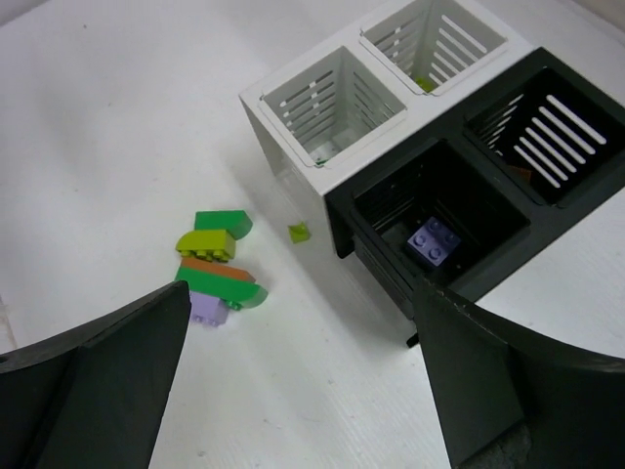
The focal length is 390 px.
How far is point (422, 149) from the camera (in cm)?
24.9
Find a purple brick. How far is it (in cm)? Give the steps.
Location: (435, 241)
Edge pixels: (420, 227), (448, 255)
Span in the image = √((448 - 420)² + (255 - 227)²) = 40 px
Physical span ≈ 3.1 cm
Depth = focal length · physical span / span in the image = 390 · 3.1 / 40 = 30.2 cm
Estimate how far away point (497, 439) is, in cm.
8.2
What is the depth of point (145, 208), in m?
0.411
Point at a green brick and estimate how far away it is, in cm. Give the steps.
Location: (235, 222)
Edge pixels: (194, 225), (252, 225)
Span in the image = 252 - 194 = 58 px
Physical span ≈ 5.4 cm
Depth = focal length · physical span / span in the image = 390 · 5.4 / 58 = 36.3 cm
